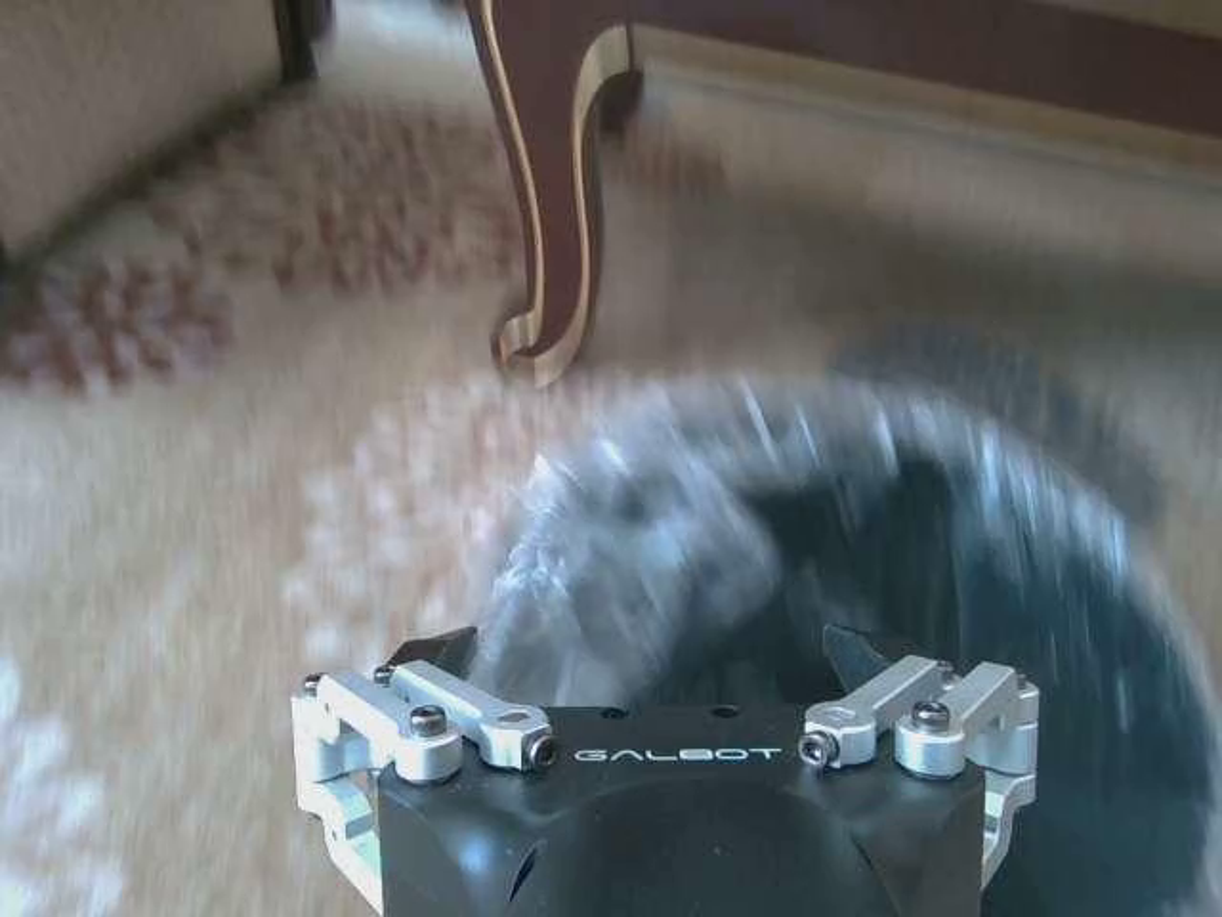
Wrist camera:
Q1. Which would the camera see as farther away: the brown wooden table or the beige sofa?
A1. the beige sofa

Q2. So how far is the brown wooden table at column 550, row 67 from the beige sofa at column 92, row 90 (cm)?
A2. about 51.3 cm

